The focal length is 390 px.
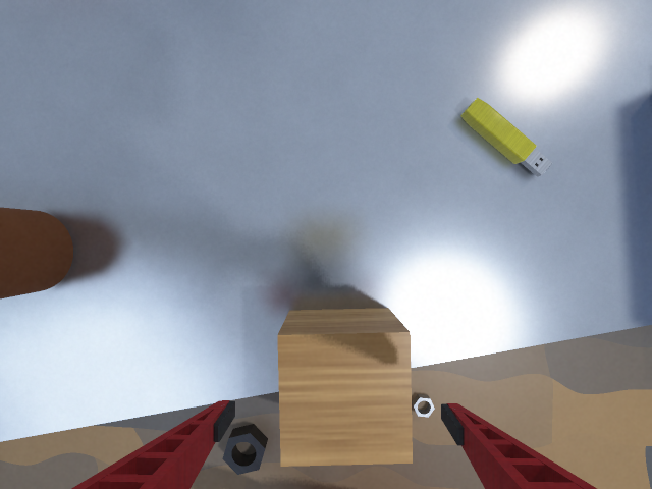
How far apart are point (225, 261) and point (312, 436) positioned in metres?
0.10

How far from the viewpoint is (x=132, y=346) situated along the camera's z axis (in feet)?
0.67

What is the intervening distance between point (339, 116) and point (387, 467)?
0.19 m

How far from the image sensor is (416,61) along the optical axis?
20.2 cm

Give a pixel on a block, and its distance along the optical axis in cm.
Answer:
[344,388], 15.3 cm

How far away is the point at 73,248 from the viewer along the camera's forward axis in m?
0.20

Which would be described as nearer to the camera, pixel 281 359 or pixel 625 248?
pixel 281 359

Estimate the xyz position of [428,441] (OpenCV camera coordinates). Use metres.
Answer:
(0.054, 0.105, 0.207)

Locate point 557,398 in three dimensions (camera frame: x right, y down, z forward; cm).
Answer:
(12.3, 8.2, 20.7)

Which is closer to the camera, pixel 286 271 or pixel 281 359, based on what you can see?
pixel 281 359

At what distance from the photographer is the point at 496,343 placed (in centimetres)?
20.5

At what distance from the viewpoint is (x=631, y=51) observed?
0.664ft

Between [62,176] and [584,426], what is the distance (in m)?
0.30

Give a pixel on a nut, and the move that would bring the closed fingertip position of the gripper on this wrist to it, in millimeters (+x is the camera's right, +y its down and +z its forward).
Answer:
(427, 410), offset (49, 35, 82)

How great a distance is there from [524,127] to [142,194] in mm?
201

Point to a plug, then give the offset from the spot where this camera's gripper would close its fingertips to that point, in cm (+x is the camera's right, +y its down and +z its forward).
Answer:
[504, 137], offset (8.5, -10.5, 7.1)

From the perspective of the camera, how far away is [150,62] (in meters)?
0.20

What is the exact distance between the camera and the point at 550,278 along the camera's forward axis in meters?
0.20

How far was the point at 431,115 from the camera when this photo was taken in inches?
7.98
